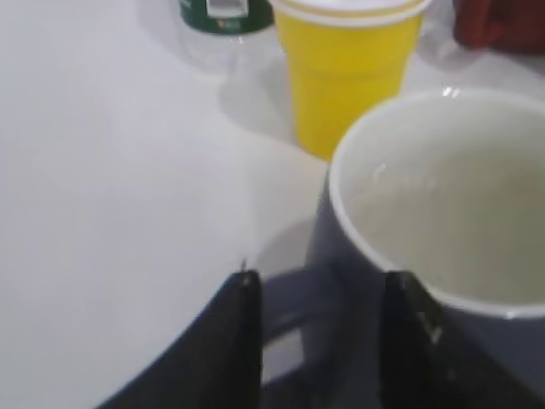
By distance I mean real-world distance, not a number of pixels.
Q: Checking: how far is the spot at (50, 52) from the spot at (165, 273)? Roughly is fine. Answer in a sentence.
A: The spot at (50, 52) and the spot at (165, 273) are 0.18 metres apart.
Q: the spot at (325, 268) vs the spot at (403, 398), which is further away
Answer in a sentence.
A: Of the two, the spot at (325, 268) and the spot at (403, 398), the farther is the spot at (325, 268).
Q: Looking at this photo, is the spot at (165, 273) farther from the camera than the spot at (414, 362)? Write 1 for yes and 0 for no.
A: 1
Q: Tell me whether the spot at (182, 73) is closer to the camera than the spot at (205, 362). Write 1 for yes and 0 for no.
A: 0
Q: How far is the spot at (50, 52) from me, looking through this camera? Roughly is fine. Answer in a sentence.
A: The spot at (50, 52) appears at a camera distance of 0.35 metres.
Q: distance between the spot at (414, 362) and the spot at (325, 268)? Roughly is fine. Answer in a sentence.
A: A straight line from the spot at (414, 362) to the spot at (325, 268) would be 0.06 metres long.
